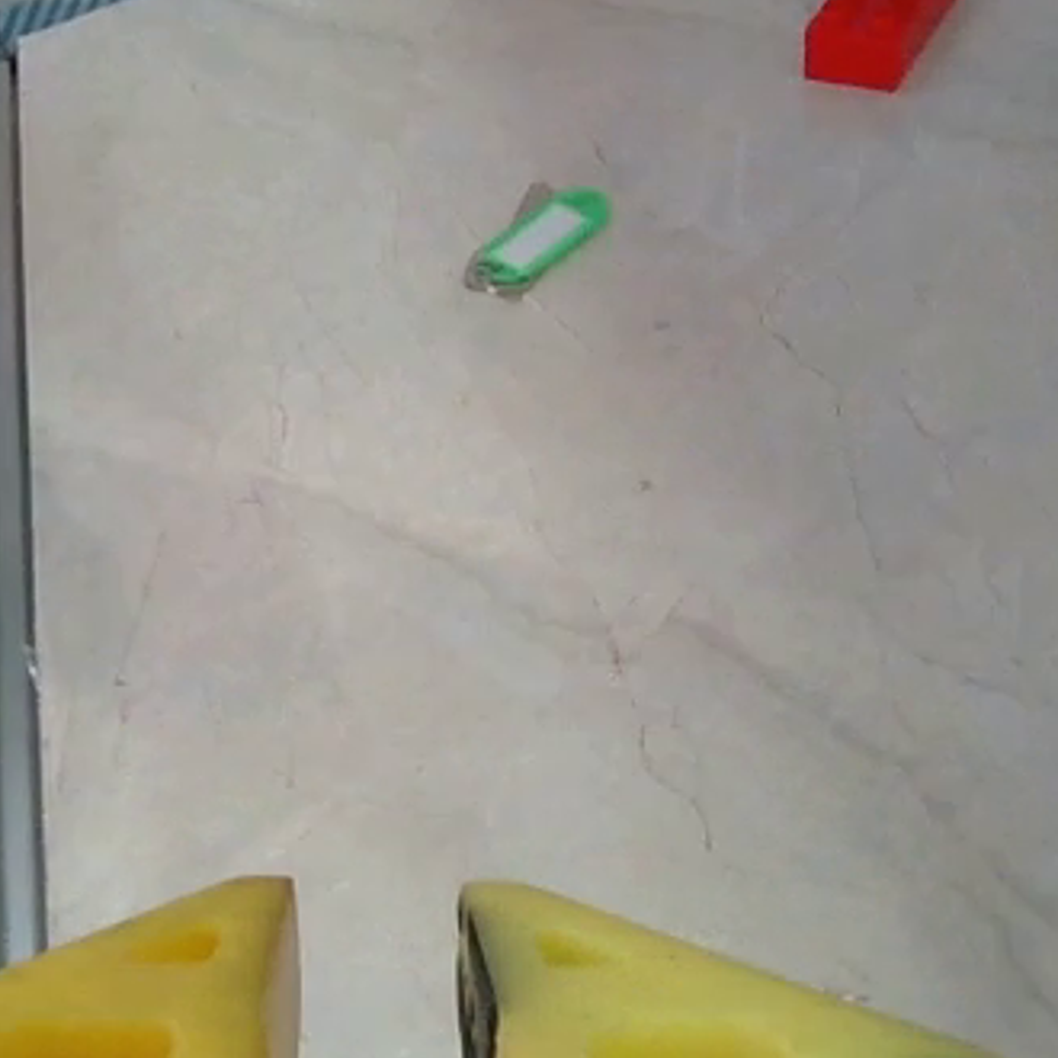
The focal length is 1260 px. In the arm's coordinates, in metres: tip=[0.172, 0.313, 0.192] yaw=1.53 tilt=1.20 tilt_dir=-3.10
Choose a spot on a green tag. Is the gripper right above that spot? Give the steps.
Green tag: at (537, 238)
Spot straight below the gripper: below the image
Offset right in the image: about 0.019 m
Offset up in the image: about 0.294 m
Image right, in the arm's axes = (cos(yaw), sin(yaw)) = (cos(1.53), sin(1.53)) = (0.041, 0.999)
Image up, in the arm's axes = (-sin(yaw), cos(yaw)) = (-0.999, 0.041)
Move = offset right * image right + offset up * image up = 0.019 * (0.041, 0.999) + 0.294 * (-0.999, 0.041) = (-0.293, 0.031) m
Target = tip + move = (0.172, 0.313) + (-0.293, 0.031) = (-0.121, 0.344) m
Length of the move = sqrt((-0.293)^2 + 0.031^2) = 0.295 m
Lined up (within 0.02 m)? 0.295 >= 0.02, so no
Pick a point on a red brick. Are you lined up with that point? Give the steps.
Red brick: at (886, 11)
Spot straight below the gripper: below the image
Offset right in the image: about 0.143 m
Offset up in the image: about 0.350 m
Image right, in the arm's axes = (cos(yaw), sin(yaw)) = (cos(1.53), sin(1.53)) = (0.041, 0.999)
Image up, in the arm's axes = (-sin(yaw), cos(yaw)) = (-0.999, 0.041)
Move = offset right * image right + offset up * image up = 0.143 * (0.041, 0.999) + 0.350 * (-0.999, 0.041) = (-0.344, 0.157) m
Target = tip + move = (0.172, 0.313) + (-0.344, 0.157) = (-0.172, 0.470) m
Length of the move = sqrt((-0.344)^2 + 0.157^2) = 0.378 m
Lined up (within 0.02 m)? 0.378 >= 0.02, so no
